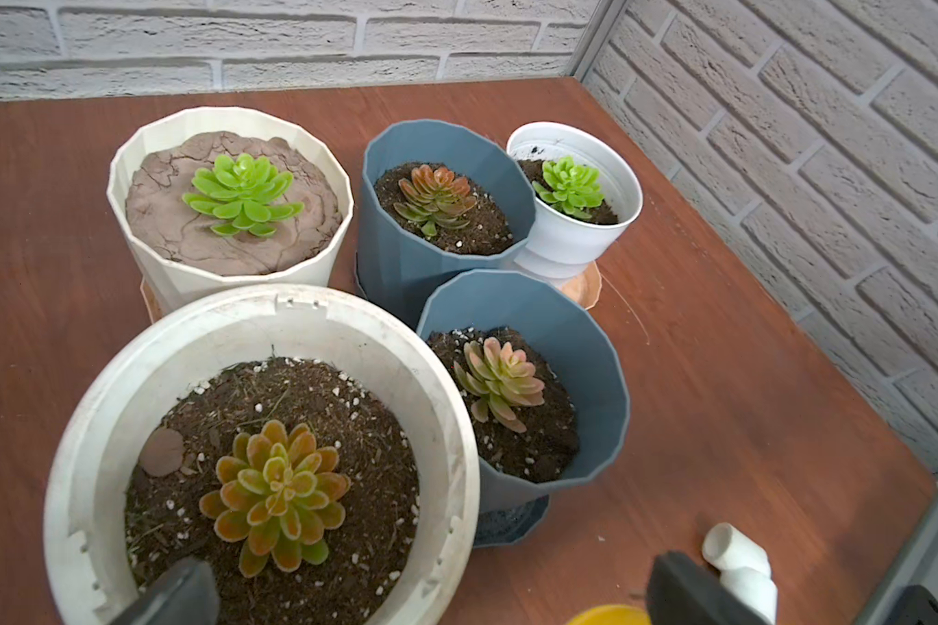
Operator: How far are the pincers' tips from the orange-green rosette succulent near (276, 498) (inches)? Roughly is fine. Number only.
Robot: 5
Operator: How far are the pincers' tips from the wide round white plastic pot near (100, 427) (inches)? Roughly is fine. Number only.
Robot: 6
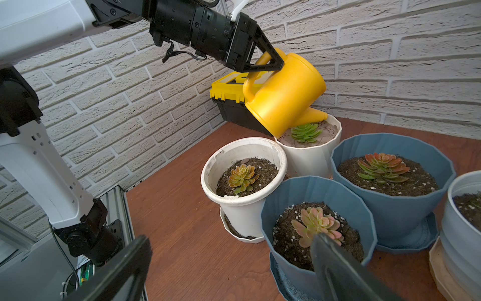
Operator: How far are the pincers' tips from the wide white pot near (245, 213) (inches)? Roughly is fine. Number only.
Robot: 8
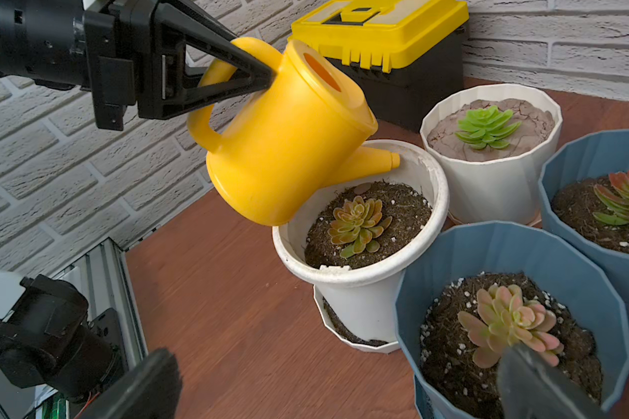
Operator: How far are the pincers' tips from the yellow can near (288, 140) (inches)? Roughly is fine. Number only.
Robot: 7
